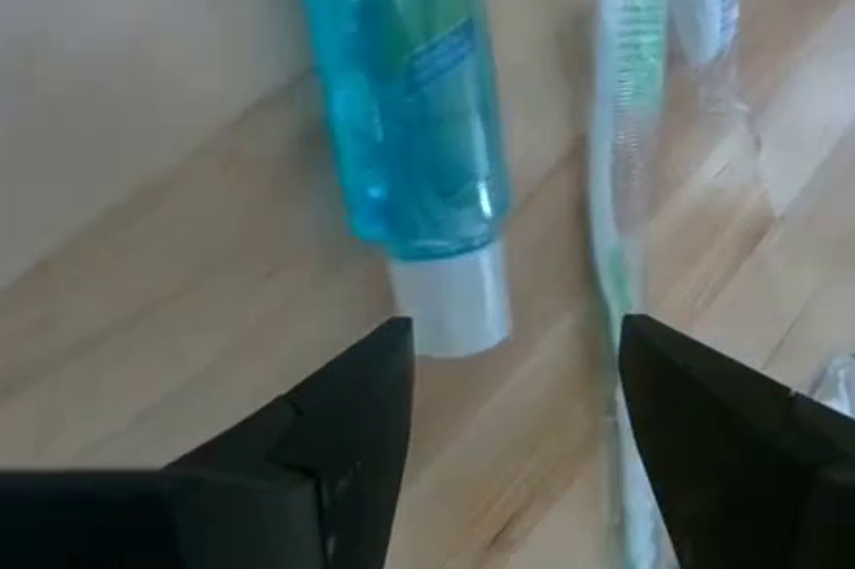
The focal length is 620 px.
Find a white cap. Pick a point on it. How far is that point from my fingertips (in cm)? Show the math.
Where the fingertips would meet: at (525, 338), depth ≈ 11.0 cm
White cap: at (449, 290), depth ≈ 12.4 cm
Ahead = object depth - fingertip depth = 12.4 - 11.0 = 1.4 cm
Right of the fingertips ≈ -1.4 cm
Down from the fingertips ≈ -0.7 cm
Straight-line distance = sqrt(ahead^2 + right^2 + down^2) = sqrt(1.4^2 + (-1.4)^2 + (-0.7)^2) = 2.1 cm
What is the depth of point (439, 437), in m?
0.144
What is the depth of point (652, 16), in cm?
16.3
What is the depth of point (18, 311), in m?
0.093
